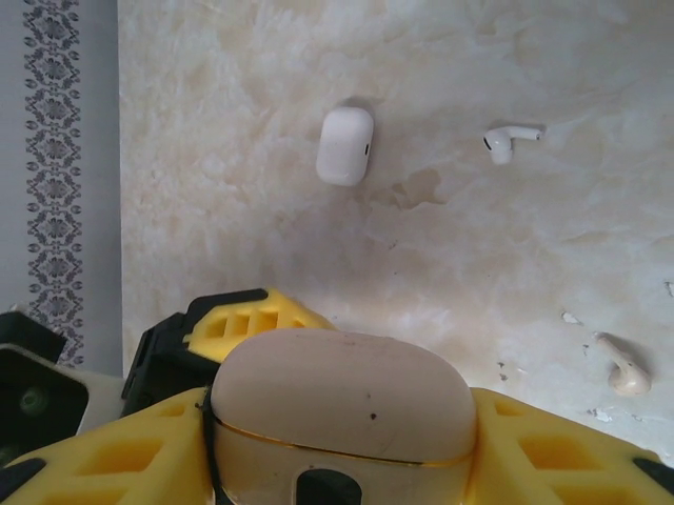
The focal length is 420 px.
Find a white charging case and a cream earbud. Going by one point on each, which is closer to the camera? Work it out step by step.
White charging case: pixel (344, 146), depth ~ 31.6 cm
Cream earbud: pixel (628, 379), depth ~ 20.7 cm
Depths: 20.7 < 31.6
Answer: cream earbud
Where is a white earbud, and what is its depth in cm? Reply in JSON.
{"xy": [499, 137], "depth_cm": 24.7}
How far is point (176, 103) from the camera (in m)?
0.517
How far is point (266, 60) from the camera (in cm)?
40.1
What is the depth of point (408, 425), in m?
0.070
